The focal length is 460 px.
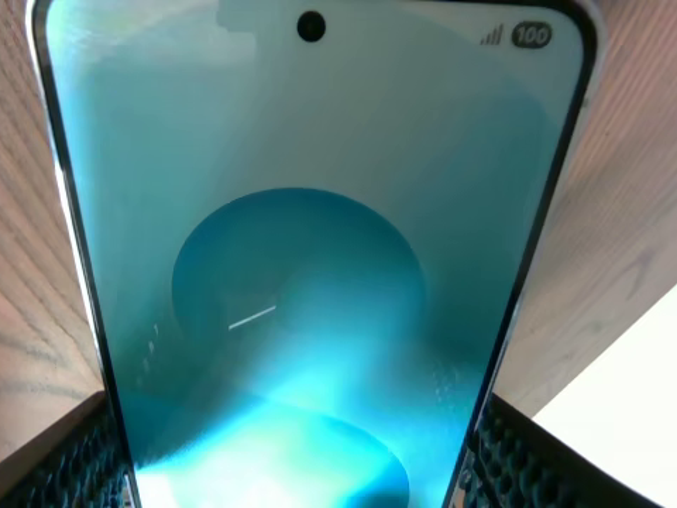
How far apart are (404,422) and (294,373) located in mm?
23

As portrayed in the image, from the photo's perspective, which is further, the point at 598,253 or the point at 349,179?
the point at 598,253

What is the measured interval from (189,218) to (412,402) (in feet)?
0.167

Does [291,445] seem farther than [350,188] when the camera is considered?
Yes

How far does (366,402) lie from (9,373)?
0.717ft

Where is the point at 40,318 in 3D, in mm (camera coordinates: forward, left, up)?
(194, 134, -29)

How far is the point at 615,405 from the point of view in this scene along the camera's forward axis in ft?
2.199

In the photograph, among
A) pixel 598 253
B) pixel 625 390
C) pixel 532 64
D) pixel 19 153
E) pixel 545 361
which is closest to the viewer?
pixel 532 64

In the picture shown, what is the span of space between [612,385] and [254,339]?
72.6 centimetres

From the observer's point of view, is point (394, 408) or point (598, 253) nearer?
point (394, 408)

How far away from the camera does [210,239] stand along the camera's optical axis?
0.069m

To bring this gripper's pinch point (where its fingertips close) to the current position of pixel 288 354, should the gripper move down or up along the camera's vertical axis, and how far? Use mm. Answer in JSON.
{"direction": "up", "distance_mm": 17}

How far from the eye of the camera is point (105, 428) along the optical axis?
0.272ft

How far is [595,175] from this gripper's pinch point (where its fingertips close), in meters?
0.246

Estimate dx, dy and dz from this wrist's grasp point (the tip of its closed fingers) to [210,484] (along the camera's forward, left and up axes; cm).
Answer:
(0.2, 1.9, -1.6)

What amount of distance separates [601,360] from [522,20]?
2.371 ft

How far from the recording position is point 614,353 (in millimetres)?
639

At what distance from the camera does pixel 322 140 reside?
6.2 centimetres

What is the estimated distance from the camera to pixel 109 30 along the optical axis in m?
0.055

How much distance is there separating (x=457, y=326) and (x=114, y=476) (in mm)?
73

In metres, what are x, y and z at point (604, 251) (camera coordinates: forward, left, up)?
(0.364, -0.201, 0.002)

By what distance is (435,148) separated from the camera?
2.49 inches

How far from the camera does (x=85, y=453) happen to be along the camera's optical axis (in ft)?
0.247

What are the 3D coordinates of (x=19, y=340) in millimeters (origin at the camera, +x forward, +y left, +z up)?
(201, 149, -40)

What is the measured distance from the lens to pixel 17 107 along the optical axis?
0.408 feet

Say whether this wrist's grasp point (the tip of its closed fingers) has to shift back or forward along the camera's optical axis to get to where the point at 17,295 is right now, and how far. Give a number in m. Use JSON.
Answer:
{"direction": "forward", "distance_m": 0.084}

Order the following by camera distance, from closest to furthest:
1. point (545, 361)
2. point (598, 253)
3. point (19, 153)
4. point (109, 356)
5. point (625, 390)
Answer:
point (109, 356) < point (19, 153) < point (598, 253) < point (545, 361) < point (625, 390)
